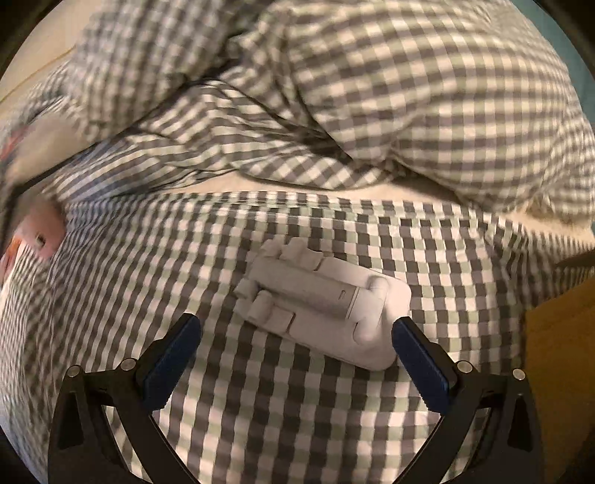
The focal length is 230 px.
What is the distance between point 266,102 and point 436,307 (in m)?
0.217

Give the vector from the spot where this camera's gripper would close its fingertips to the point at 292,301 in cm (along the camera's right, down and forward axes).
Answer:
(-0.4, -0.4, 0.9)

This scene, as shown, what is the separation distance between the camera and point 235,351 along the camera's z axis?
0.136 m

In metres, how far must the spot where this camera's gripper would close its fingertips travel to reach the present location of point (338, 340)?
0.029

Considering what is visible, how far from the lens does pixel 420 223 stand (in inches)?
6.77

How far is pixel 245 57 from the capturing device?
13.9 centimetres

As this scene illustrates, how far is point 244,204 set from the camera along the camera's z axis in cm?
20.4

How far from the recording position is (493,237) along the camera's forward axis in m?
0.144

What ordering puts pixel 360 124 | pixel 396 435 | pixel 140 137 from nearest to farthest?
pixel 396 435, pixel 360 124, pixel 140 137

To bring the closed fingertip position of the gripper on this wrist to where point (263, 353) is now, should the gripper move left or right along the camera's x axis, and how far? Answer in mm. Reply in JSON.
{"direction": "left", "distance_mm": 23}

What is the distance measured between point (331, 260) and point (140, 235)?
0.193m

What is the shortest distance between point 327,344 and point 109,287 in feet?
0.677

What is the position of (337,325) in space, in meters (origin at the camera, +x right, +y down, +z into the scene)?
(0.023, 0.045, 0.129)

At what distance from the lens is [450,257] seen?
155 millimetres

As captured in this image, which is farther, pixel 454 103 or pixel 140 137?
pixel 140 137

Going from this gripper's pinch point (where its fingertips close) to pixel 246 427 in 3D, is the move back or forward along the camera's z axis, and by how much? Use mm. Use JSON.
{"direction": "back", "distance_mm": 23}

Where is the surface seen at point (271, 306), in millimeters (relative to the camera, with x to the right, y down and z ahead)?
(-16, 36, 140)

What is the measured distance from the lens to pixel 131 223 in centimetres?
20.7

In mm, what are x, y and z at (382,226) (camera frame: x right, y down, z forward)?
(70, -19, 179)

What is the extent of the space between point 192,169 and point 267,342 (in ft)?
0.667

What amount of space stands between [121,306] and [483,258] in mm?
310

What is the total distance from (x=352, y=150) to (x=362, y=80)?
5.7cm

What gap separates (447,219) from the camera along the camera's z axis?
16.6 centimetres

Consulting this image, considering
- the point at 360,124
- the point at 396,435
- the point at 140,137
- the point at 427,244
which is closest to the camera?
the point at 396,435

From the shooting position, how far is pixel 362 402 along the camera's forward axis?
0.111 meters

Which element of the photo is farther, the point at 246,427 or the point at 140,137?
the point at 140,137
